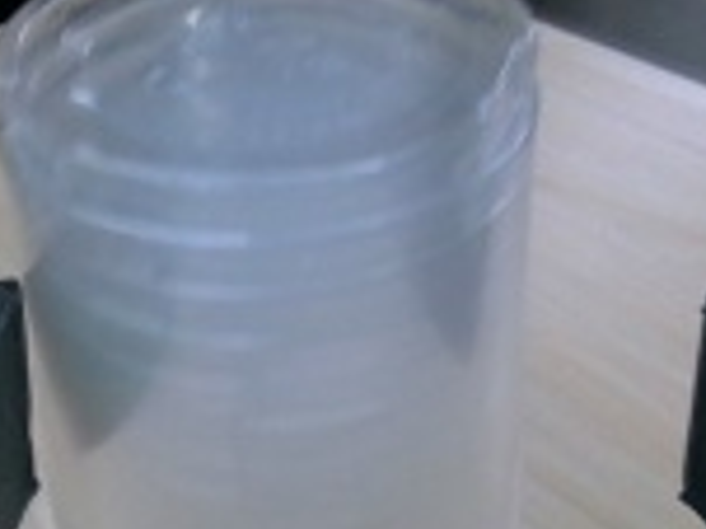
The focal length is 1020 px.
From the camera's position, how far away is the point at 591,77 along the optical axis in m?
0.471

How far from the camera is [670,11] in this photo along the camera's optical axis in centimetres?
199.4

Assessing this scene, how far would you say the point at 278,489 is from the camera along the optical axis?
0.110 m

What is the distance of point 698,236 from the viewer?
38.0cm

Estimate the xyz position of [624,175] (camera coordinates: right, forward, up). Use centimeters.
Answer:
(10.5, 40.9, 3.5)

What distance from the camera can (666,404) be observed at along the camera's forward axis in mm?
315

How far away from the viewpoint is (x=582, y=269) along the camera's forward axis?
36.4cm

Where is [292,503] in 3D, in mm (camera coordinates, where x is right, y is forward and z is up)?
(-7, 111, -26)

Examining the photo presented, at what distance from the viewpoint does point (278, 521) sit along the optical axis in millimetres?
112

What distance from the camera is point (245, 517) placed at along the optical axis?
0.112m

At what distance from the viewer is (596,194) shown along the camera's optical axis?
400 mm
